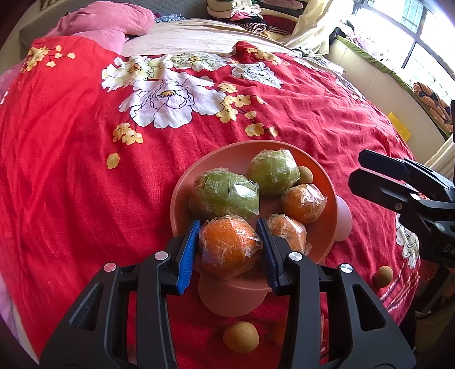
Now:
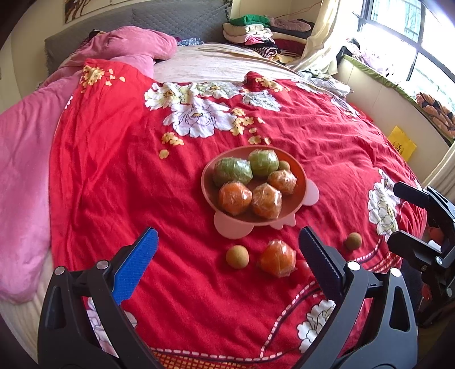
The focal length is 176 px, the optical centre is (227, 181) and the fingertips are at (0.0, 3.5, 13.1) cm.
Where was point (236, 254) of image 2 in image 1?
[241, 337]
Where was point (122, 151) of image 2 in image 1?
[63, 159]
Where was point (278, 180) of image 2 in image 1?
[303, 204]
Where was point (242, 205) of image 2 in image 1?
[243, 266]
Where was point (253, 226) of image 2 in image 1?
[266, 293]
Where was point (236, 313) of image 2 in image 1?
out of view
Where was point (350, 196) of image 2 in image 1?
[381, 215]
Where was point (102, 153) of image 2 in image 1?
[37, 166]
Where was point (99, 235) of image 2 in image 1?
[44, 297]
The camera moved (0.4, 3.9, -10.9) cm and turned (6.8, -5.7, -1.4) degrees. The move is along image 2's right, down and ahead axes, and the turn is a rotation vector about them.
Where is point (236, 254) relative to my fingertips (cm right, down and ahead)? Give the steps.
Match in image 1: (241, 337)
Lens distortion: too large to triangulate
Depth by eye ≈ 17.7 cm
Right of the camera ≈ 1.0 cm
Down from the camera ≈ 7.9 cm
From the fingertips = (right, down, depth) - fingertips = (1.0, 7.9, 17.7) - (0.0, 3.5, 13.1) = (1.0, 4.4, 4.6) cm
Is that point where the fingertips would close? no
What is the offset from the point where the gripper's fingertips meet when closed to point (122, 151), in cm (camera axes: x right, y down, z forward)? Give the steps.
Match in image 1: (63, 159)
Lens distortion: too large to triangulate
Depth by eye ≈ 26.9 cm
Right of the camera ≈ -18.5 cm
Down from the camera ≈ -5.3 cm
From the fingertips = (right, down, depth) - fingertips = (-18.5, -5.3, 26.9) - (0.0, 3.5, 13.1) = (-18.5, -8.8, 13.8) cm
Is that point where the fingertips would close? no
